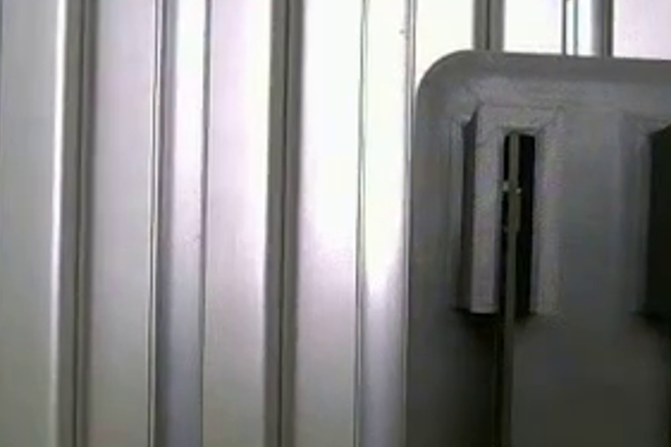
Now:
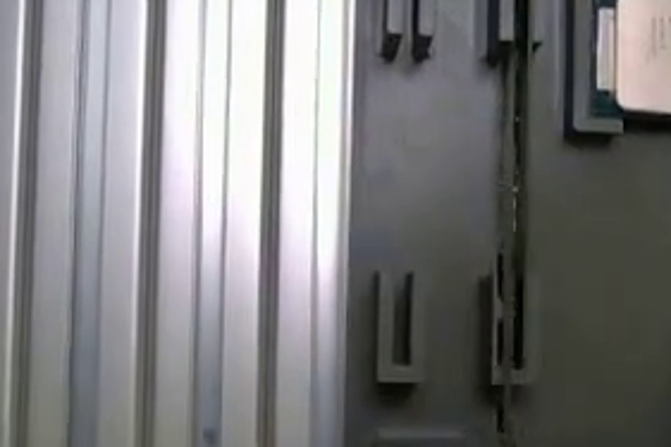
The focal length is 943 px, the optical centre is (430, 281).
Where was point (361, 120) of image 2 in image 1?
[425, 416]
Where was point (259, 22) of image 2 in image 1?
[254, 234]
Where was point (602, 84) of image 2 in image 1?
out of view
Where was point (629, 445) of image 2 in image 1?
out of view
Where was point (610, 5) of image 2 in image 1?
out of view
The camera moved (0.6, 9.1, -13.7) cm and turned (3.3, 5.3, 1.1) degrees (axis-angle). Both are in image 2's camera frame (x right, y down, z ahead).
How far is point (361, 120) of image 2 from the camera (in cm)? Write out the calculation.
Same point in image 1: (425, 416)
Lens distortion: small
Without the rotation = (425, 416) rotated by (-3.3, -5.3, -1.1) degrees = (340, 474)
Shift in y = 474 - 120 = 354 px
Pixels from centre = 474 - 281 = 193 px
Depth = (focal length * move down - pixels from centre * move ahead) / shift = (943 * 9.1 - 193 * (-13.7)) / 354 = (8581.3 - (-2644.1)) / 354 = 11225.4 / 354 = 31.7 cm
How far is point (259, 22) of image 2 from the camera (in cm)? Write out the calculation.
Same point in image 1: (254, 234)
Lens distortion: small
Without the rotation = (254, 234) rotated by (-3.3, -5.3, -1.1) degrees = (162, 292)
Shift in y = 292 - 22 = 270 px
Pixels from centre = 292 - 281 = 11 px
Depth = (focal length * move down - pixels from centre * move ahead) / shift = (943 * 9.1 - 11 * (-13.7)) / 270 = (8581.3 - (-150.7)) / 270 = 8732 / 270 = 32.3 cm
